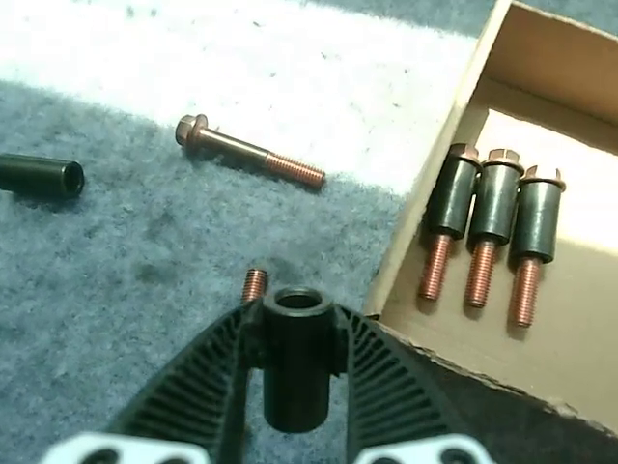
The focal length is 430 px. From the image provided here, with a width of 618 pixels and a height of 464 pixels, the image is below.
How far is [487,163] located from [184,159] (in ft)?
0.484

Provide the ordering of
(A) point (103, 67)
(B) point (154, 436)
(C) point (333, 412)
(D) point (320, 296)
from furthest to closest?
(A) point (103, 67) → (C) point (333, 412) → (D) point (320, 296) → (B) point (154, 436)

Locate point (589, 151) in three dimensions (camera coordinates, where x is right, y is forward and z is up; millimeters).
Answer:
(138, 224, 41)

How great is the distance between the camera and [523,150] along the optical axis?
0.223 metres

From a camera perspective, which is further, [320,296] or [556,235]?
[556,235]

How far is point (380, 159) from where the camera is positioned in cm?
22.3

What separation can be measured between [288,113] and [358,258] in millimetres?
86

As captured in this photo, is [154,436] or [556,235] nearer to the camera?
[154,436]

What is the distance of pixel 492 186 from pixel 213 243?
13.3 centimetres

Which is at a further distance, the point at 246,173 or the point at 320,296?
the point at 246,173

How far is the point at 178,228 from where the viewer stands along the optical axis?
0.691ft

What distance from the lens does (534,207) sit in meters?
0.197

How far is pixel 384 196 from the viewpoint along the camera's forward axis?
0.712 ft

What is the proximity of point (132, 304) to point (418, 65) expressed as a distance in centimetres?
19.1

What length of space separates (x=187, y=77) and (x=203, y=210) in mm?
76

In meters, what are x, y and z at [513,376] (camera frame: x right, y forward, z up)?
(0.084, 0.191, -0.063)

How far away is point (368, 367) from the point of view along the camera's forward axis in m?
0.098

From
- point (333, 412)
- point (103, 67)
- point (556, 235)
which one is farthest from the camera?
point (103, 67)

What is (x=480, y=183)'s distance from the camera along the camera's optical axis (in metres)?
0.206

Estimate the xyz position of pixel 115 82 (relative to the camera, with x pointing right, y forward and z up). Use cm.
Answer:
(-10.9, 23.3, 8.0)

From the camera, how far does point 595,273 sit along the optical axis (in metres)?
0.206

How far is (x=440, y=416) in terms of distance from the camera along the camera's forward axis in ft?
0.272

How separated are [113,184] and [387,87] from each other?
5.91 inches
